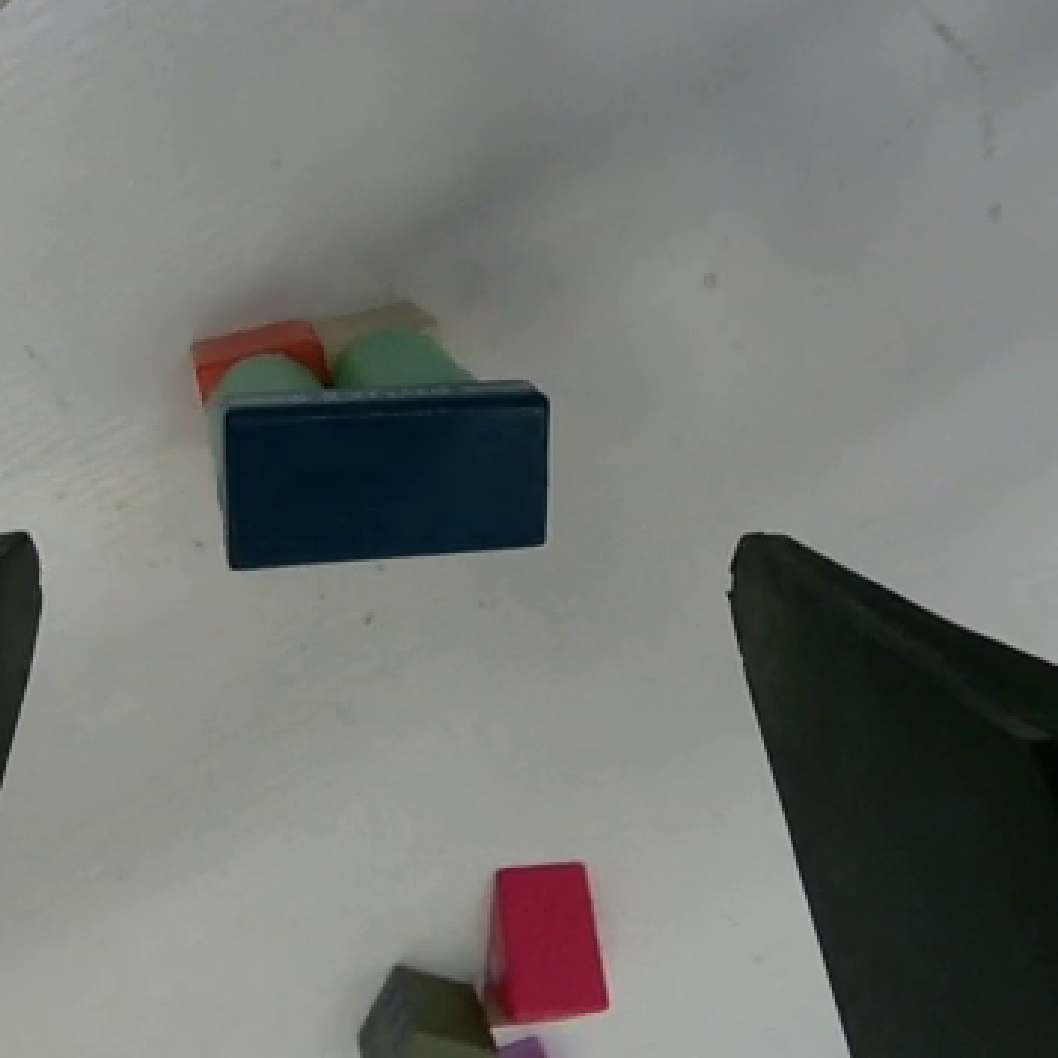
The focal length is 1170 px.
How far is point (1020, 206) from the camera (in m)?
0.34
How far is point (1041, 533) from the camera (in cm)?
37.0
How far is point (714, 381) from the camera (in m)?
0.33
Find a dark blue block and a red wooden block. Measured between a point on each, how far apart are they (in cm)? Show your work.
Dark blue block: at (367, 474), depth ≈ 20.8 cm
Red wooden block: at (545, 946), depth ≈ 34.5 cm
Offset across the image ≈ 15.8 cm
Depth offset = 34.5 - 20.8 = 13.7 cm
Total distance = sqrt(offset across the image^2 + depth offset^2) = sqrt(15.8^2 + 13.7^2) = 20.9 cm
